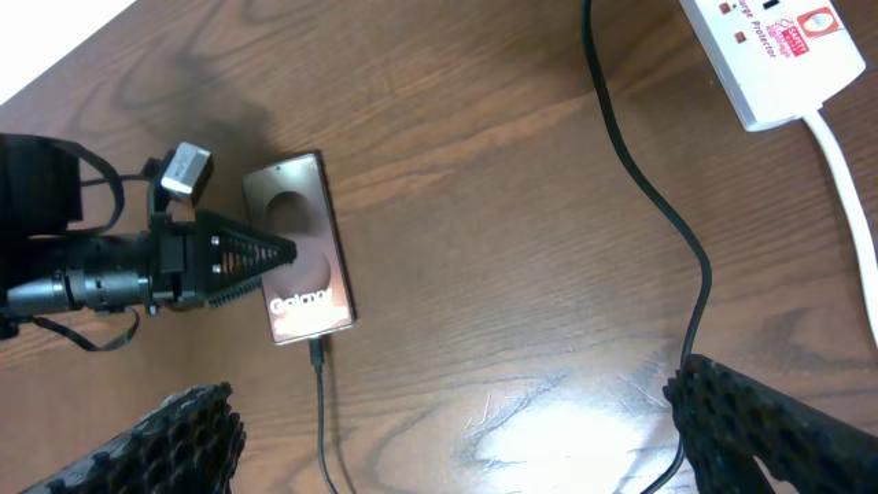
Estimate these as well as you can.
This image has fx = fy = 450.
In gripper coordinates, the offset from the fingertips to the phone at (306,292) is 12.1 centimeters left, 14.0 centimeters down and 28.4 centimeters forward.
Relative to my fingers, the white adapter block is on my right.
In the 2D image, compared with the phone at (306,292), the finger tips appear lower.
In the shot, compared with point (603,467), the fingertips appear higher.
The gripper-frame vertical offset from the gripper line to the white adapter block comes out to 6.4 centimeters up.
